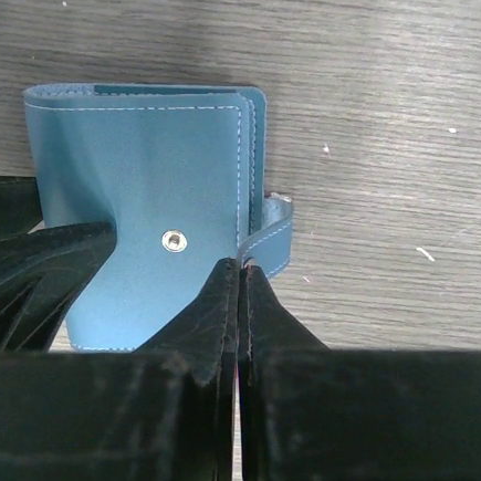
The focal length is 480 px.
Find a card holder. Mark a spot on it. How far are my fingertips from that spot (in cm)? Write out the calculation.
Where the fingertips would meet: at (239, 276), depth: about 14.9 cm
Card holder: at (147, 150), depth: about 15.5 cm
Forward = object depth - fingertip depth = 15.5 - 14.9 = 0.6 cm
Right of the fingertips: about -3.0 cm
Down from the fingertips: about -4.0 cm
Straight-line distance = sqrt(forward^2 + right^2 + down^2) = sqrt(0.6^2 + (-3.0)^2 + (-4.0)^2) = 5.0 cm
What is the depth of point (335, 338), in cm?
21.3
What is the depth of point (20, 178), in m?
0.163
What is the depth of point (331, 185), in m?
0.180
